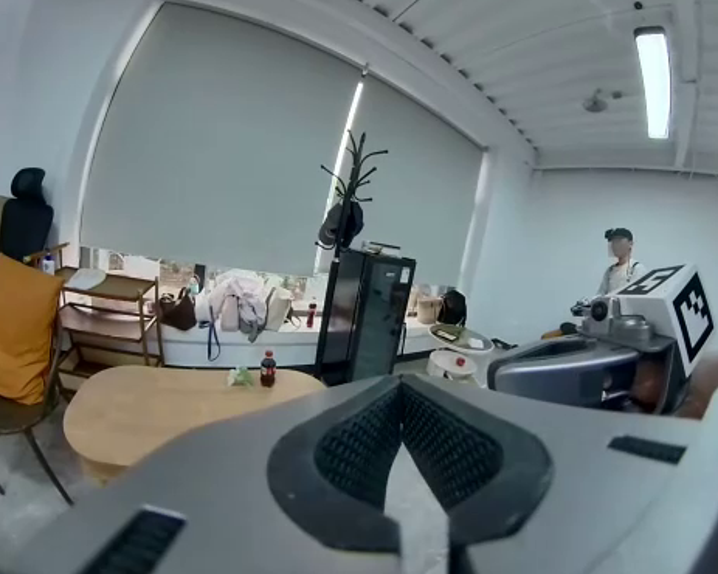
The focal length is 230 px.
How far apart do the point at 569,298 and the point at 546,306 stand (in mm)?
325

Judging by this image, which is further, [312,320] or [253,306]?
[312,320]

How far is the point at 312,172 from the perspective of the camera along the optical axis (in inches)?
66.50

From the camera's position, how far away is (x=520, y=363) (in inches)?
5.62

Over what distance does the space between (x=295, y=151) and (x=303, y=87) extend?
53.5cm

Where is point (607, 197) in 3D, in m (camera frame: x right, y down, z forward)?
(3.068, -1.031, 1.812)

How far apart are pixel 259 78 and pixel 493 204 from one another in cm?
268.1

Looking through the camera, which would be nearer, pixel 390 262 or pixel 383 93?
pixel 390 262

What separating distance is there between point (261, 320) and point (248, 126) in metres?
1.377

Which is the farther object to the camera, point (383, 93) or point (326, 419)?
point (383, 93)

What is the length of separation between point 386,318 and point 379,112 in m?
1.759

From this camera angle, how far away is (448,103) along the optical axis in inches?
71.06

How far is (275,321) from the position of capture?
167.7cm

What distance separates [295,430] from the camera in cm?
7.2

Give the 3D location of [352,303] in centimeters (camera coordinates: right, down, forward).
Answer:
(-4.0, 10.5, 150.7)

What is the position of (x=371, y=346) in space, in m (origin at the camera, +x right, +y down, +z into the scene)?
(0.080, 0.407, 1.587)

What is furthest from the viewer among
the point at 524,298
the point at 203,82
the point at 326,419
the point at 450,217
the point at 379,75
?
the point at 524,298

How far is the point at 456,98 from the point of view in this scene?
5.627ft

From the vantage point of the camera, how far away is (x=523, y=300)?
2.789 m

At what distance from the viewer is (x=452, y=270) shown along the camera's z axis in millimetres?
2622

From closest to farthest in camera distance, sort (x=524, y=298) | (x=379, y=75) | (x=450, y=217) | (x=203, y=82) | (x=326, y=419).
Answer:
(x=326, y=419), (x=203, y=82), (x=379, y=75), (x=450, y=217), (x=524, y=298)

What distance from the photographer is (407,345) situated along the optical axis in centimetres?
230.8

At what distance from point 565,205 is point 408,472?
3.461 m
